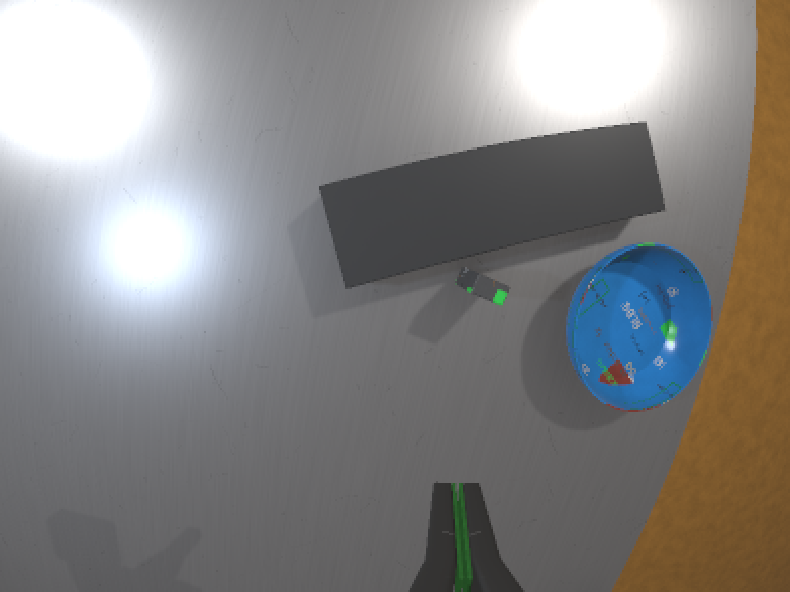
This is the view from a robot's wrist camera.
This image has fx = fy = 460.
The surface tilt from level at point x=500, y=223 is 0 deg.
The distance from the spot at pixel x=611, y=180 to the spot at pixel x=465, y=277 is 5 in.
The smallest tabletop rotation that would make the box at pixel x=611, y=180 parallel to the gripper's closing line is 16 deg.
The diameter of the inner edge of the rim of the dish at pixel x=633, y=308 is 5 in.
